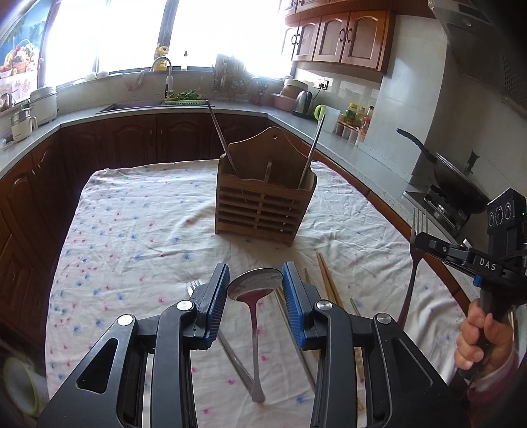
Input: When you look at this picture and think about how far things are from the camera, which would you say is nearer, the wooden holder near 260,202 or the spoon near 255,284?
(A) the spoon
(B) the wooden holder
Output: A
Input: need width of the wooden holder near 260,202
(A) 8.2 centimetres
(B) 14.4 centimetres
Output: B
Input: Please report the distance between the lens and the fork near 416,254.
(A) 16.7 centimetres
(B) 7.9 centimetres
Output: A
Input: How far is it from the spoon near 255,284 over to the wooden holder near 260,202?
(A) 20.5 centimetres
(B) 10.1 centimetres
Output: A
